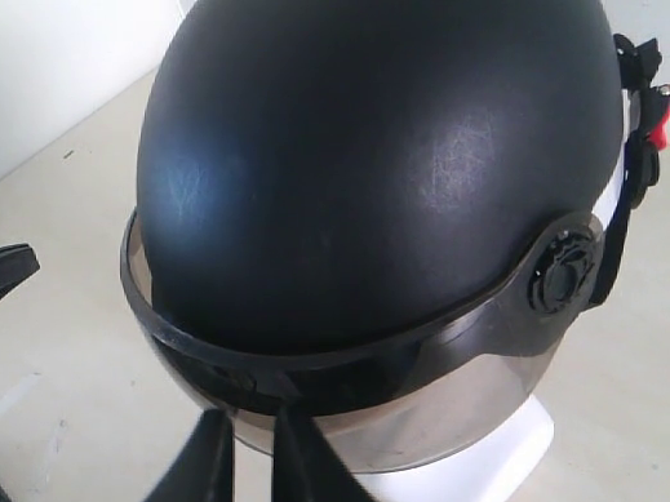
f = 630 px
* **the black helmet at [381, 186] left-right relation to gripper:** Right.
* **the visor at [402, 400] left/right of gripper:** Right.
* **end effector approach offset of the black helmet at [381, 186]:** 0.12 m.
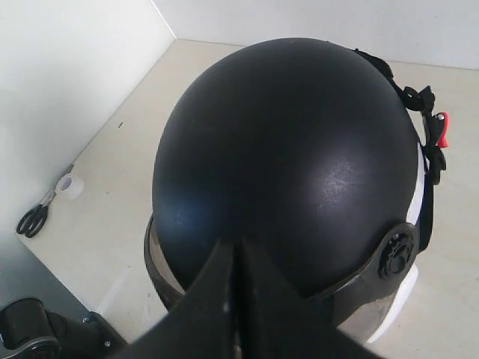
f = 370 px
* **the helmet at [290, 149] left-right relation to gripper:** Right.
* **end effector approach offset of the helmet at [290, 149]:** 0.11 m.
